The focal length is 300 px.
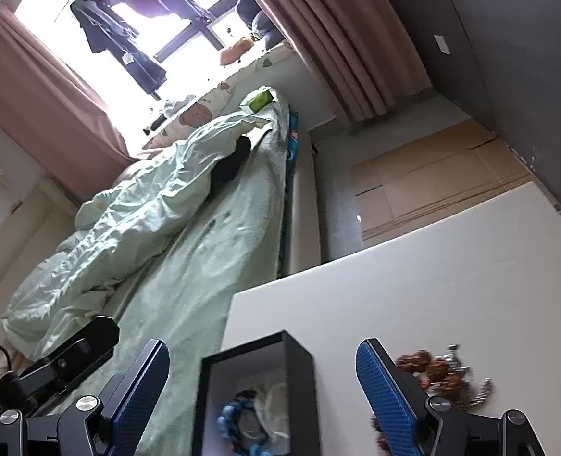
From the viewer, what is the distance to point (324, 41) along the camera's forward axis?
1264 mm

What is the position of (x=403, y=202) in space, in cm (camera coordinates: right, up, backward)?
(44.9, 10.1, -101.9)

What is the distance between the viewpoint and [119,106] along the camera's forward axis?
6.266 feet

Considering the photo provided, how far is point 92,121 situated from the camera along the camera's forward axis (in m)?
1.56

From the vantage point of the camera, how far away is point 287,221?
0.83 metres

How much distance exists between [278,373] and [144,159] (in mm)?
1823

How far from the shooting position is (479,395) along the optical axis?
16.1 centimetres

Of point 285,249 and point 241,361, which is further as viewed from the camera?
point 285,249

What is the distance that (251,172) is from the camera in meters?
0.79

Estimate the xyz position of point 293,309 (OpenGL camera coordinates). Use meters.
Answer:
(0.016, -0.096, -0.344)

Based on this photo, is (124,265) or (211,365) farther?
(124,265)

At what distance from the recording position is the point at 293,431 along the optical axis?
18.1cm

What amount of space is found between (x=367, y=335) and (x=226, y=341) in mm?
191

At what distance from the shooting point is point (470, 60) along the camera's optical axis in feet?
2.63

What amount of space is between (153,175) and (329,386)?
1.20 m

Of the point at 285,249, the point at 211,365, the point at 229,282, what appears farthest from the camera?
the point at 285,249

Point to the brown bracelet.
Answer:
(434, 370)

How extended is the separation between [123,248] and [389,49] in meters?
1.51

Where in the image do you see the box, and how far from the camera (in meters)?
(300,398), 0.215 meters
